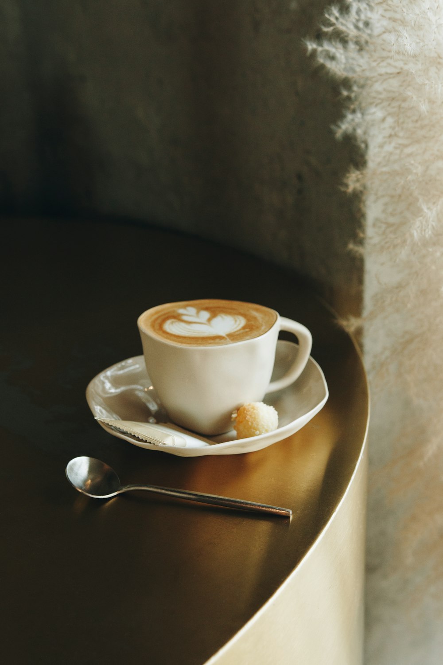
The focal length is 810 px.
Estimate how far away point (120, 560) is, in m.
0.42
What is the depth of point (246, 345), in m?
0.50
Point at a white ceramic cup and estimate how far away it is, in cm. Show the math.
Pixel: (219, 373)
Edge pixels: (153, 385), (308, 355)
Size in the image = √((308 − 153)² + (385 − 355)²) = 158 px
Actual size ≈ 10.0 cm
Depth = focal length × actual size / size in the image = 810 × 10.0 / 158 = 51.3 cm
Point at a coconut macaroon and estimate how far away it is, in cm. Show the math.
Pixel: (254, 420)
Edge pixels: (234, 424), (277, 414)
Size in the image = √((277 − 234)² + (424 − 414)²) = 44 px
Actual size ≈ 2.8 cm
Depth = focal length × actual size / size in the image = 810 × 2.8 / 44 = 51.5 cm
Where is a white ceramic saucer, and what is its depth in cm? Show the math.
Pixel: (144, 404)
Edge pixels: (88, 402), (323, 404)
Size in the image = √((323 − 88)² + (404 − 402)²) = 235 px
Actual size ≈ 15.9 cm
Depth = focal length × actual size / size in the image = 810 × 15.9 / 235 = 54.8 cm
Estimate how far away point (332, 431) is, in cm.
52.5
